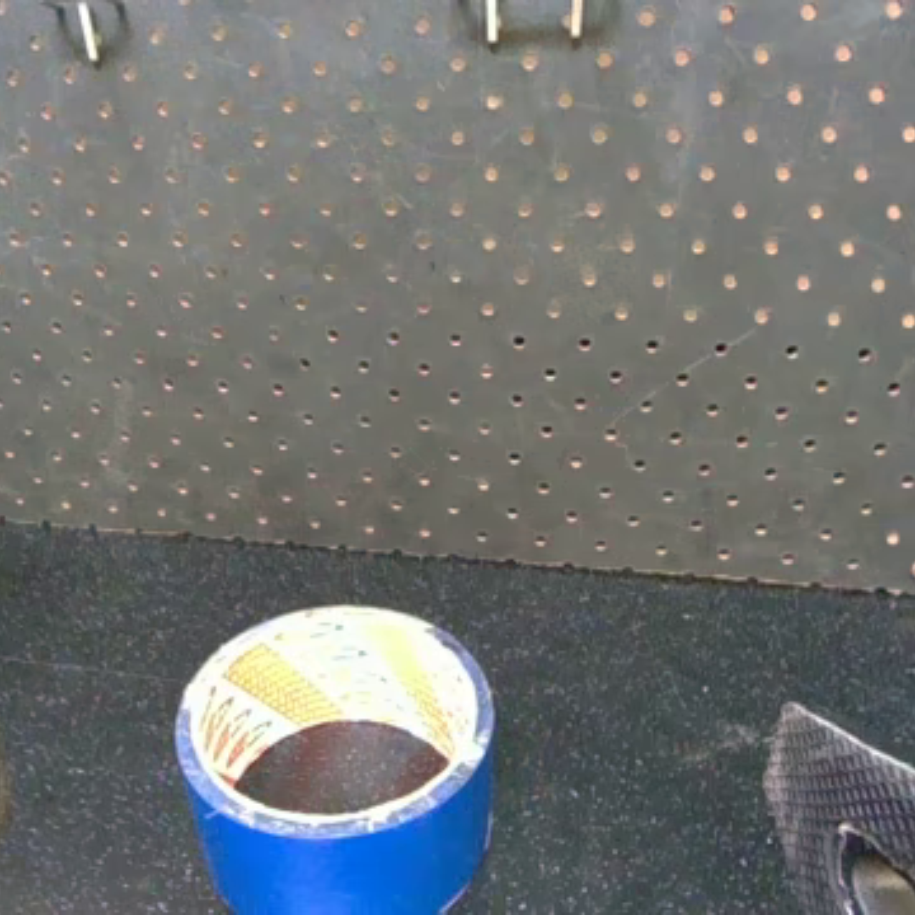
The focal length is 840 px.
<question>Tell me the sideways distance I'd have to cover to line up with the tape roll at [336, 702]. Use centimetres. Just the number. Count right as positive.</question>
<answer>-2</answer>
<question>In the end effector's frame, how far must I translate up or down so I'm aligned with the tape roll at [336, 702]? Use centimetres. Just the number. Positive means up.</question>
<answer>-14</answer>
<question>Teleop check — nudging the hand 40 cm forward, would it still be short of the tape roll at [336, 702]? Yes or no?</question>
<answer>no</answer>
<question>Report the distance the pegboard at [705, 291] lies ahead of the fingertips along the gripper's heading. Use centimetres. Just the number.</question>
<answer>24</answer>
